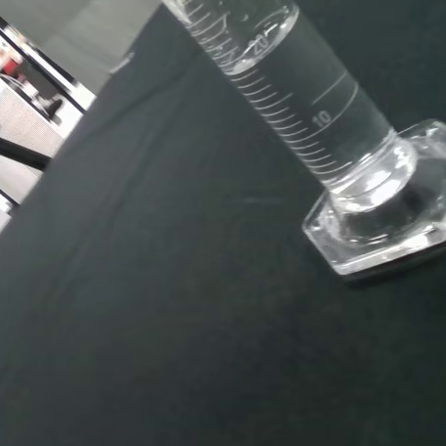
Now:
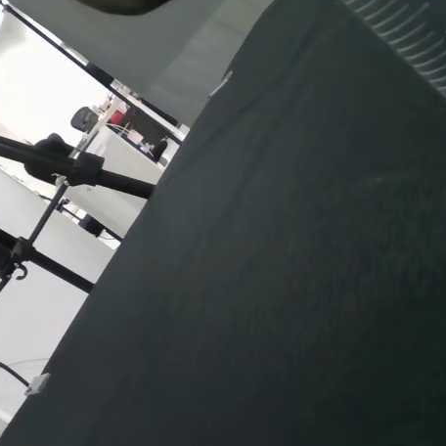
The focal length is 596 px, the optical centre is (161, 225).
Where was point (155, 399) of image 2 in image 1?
[40, 379]
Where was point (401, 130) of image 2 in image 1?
[273, 158]
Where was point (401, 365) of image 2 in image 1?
[249, 369]
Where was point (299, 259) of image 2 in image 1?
[180, 263]
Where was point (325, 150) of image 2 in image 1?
[210, 161]
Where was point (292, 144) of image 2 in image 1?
[183, 147]
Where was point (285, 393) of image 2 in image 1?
[157, 384]
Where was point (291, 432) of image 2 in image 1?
[159, 419]
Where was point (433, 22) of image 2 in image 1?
[295, 108]
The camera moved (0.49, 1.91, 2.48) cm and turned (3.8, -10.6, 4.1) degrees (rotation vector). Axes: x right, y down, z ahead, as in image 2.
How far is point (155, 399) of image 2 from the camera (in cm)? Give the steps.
Match in image 1: (40, 379)
Lens distortion: small
Without the rotation = (40, 379) rotated by (-3.8, 10.6, -4.1) degrees = (163, 423)
Shift in y = 423 - 399 = 24 px
Pixels from centre = 423 - 225 = 198 px
Depth = (focal length · move down - pixels from centre · move ahead) / shift = (596 · 1.91 - 198 · 2.48) / 24 = (1138.36 - 491.04) / 24 = 647.32 / 24 = 27.0 cm
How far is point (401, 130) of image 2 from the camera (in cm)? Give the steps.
Match in image 1: (273, 158)
Lens distortion: small
Without the rotation = (273, 158) rotated by (-3.8, 10.6, -4.1) degrees = (388, 183)
Shift in y = 183 - 130 = 53 px
Pixels from centre = 183 - 225 = -42 px
Depth = (focal length · move down - pixels from centre · move ahead) / shift = (596 · 1.91 - (-42) · 2.48) / 53 = (1138.36 - (-104.16)) / 53 = 1242.52 / 53 = 23.4 cm
